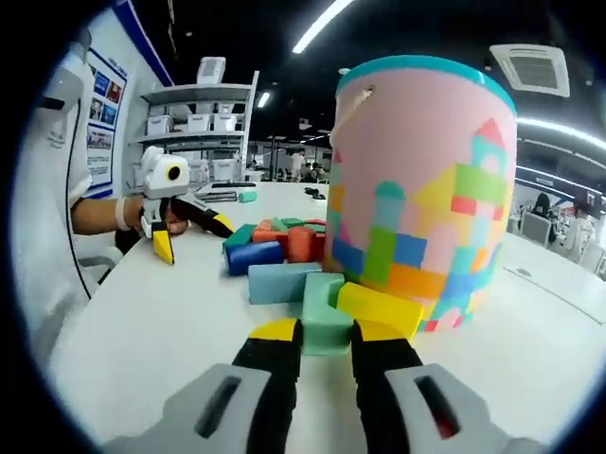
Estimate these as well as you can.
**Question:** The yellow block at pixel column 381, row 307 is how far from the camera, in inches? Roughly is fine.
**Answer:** 5 in

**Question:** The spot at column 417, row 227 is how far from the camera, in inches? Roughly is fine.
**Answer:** 4 in

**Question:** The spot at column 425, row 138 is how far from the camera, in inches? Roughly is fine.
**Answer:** 4 in

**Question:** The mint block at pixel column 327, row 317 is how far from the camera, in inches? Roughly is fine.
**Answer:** 4 in

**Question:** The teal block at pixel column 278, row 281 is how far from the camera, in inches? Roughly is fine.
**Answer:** 6 in

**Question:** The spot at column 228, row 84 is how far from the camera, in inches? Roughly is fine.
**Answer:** 61 in

